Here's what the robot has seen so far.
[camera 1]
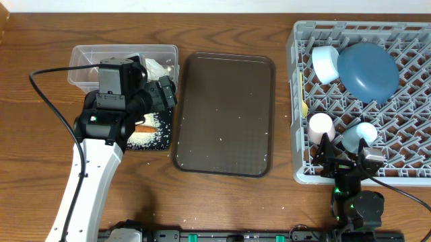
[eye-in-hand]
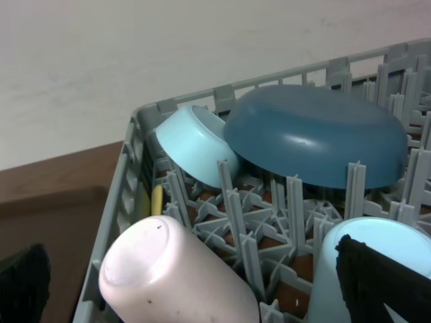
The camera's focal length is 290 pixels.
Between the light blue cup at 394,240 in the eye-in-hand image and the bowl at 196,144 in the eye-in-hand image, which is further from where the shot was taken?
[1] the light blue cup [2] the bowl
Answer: 2
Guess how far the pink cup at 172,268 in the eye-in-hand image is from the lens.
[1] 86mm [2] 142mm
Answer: 2
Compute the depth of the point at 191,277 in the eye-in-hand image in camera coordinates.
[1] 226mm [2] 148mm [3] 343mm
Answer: 2
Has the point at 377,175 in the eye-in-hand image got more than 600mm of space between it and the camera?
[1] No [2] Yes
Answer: 1
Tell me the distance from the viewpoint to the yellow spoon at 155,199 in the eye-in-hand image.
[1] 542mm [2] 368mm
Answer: 2
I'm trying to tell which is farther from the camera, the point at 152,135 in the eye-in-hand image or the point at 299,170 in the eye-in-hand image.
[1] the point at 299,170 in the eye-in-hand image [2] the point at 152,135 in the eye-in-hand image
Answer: 2
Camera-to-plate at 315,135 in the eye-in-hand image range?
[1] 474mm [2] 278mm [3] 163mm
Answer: 2
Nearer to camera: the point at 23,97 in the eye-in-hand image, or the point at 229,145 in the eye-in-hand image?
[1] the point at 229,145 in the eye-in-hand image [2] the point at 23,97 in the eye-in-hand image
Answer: 1
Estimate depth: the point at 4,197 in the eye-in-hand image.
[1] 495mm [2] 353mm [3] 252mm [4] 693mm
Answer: 1
